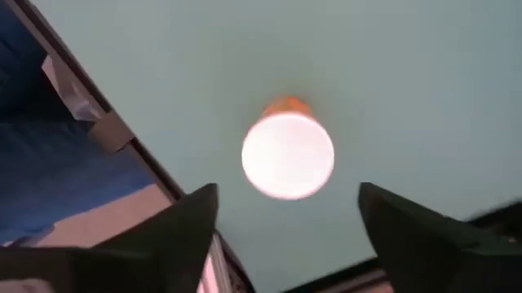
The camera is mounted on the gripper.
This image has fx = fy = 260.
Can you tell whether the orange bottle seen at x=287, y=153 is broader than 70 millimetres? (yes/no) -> No
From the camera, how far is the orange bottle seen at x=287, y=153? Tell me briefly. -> Roughly 120 millimetres from the viewpoint.
